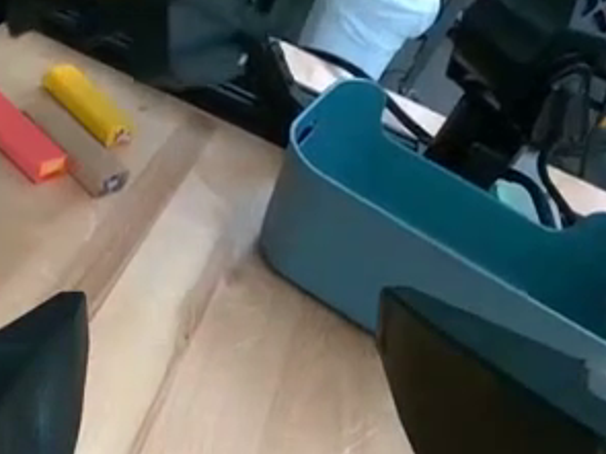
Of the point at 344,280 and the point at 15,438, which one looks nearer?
the point at 15,438

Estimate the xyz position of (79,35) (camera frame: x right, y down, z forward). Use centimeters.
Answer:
(-16.8, -14.4, 47.3)

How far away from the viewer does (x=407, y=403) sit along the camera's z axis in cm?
9.7

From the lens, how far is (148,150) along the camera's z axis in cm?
42.4

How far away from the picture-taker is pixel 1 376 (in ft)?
0.222

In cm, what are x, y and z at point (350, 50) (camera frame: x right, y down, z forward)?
(12.3, -49.5, 189.9)

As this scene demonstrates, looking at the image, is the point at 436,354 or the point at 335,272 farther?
the point at 335,272

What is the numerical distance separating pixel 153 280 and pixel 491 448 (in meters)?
0.281

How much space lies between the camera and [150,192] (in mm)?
393

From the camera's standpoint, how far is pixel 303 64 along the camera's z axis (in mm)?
622

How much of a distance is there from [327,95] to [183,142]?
10.6 centimetres

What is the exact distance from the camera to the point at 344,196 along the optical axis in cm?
34.0

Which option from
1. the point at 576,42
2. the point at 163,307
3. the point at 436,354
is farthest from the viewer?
the point at 576,42

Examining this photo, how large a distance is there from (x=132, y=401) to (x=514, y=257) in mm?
279

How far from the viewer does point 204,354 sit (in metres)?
0.323

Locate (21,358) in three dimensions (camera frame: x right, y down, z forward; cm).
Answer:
(-3.3, 1.5, 7.3)

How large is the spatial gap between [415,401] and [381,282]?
0.268 metres

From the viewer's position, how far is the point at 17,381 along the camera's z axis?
2.64 inches

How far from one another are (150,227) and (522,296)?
0.629 ft

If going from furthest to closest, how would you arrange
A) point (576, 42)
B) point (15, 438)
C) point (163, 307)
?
point (576, 42), point (163, 307), point (15, 438)

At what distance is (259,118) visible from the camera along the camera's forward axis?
1.612ft

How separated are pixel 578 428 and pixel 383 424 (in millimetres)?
284

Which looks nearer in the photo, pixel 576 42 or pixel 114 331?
pixel 114 331
